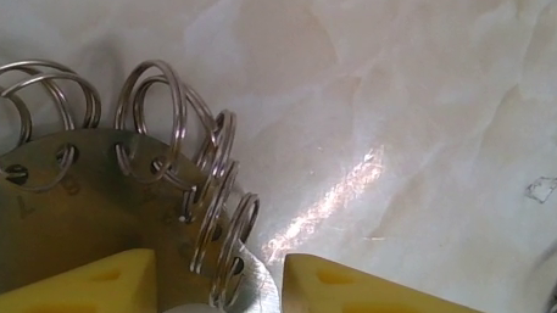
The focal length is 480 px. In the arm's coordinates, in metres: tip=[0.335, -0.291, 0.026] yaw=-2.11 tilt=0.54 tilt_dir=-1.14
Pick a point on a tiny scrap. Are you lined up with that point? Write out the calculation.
Tiny scrap: at (545, 188)
Going straight down, the gripper lands at: (208, 260)
Offset right in the image ≈ 0.098 m
Offset up in the image ≈ 0.010 m
Image right, in the arm's axes = (cos(yaw), sin(yaw)) = (cos(-2.11), sin(-2.11)) = (-0.513, -0.858)
Image up, in the arm's axes = (-sin(yaw), cos(yaw)) = (0.858, -0.513)
Move = offset right × image right + offset up × image up = 0.098 × (-0.513, -0.858) + 0.010 × (0.858, -0.513) = (-0.042, -0.089) m
New position = tip + move = (0.335, -0.291) + (-0.042, -0.089) = (0.293, -0.380) m
Length of the move = √((-0.042)² + (-0.089)²) = 0.098 m
Lined up (within 0.02 m)? 0.098 ≥ 0.02, so no
